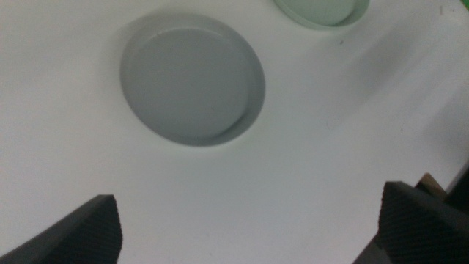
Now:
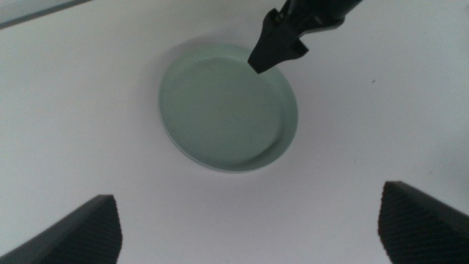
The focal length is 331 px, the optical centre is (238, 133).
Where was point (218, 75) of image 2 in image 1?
[181, 48]
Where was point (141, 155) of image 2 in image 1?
[107, 137]
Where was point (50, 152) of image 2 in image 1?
[9, 143]
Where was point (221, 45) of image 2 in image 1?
[181, 16]
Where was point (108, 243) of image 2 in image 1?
on the gripper
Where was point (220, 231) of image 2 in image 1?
[197, 206]
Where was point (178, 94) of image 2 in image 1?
[140, 72]
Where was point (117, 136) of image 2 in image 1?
[79, 120]
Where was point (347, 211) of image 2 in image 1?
[321, 174]
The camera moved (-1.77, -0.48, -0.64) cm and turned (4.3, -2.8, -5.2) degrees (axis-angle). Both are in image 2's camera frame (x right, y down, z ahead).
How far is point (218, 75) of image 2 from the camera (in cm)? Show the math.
In image 1: (181, 48)
Lens distortion: small
Corrected for the turn = (181, 48) rotated by (-4.3, 2.8, 5.2) degrees = (205, 71)
Shift in x = 205 - 218 = -13 px
Pixels from centre = 205 - 238 = -33 px
Depth = (focal length * move right - pixels from centre * move ahead) / shift = (331 * (-1.77) - (-33) * (-0.64)) / (-13) = (-585.87 - 21.12) / (-13) = -606.99 / (-13) = 46.7 cm
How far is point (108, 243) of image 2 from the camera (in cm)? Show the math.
In image 1: it moves with the camera, so can't triangulate
Estimated depth: about 11.0 cm
